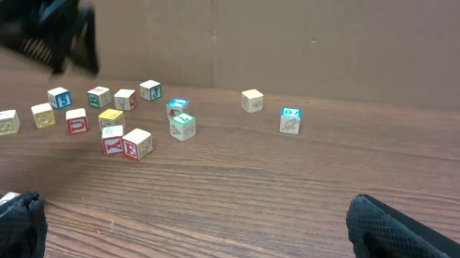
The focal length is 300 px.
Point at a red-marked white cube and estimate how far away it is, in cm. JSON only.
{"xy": [76, 118], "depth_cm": 48.4}
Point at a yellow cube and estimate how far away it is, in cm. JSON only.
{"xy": [111, 118], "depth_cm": 47.5}
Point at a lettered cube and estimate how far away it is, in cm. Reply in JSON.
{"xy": [6, 121], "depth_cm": 49.0}
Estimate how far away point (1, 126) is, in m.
0.490
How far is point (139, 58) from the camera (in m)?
0.677
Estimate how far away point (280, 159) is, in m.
0.419
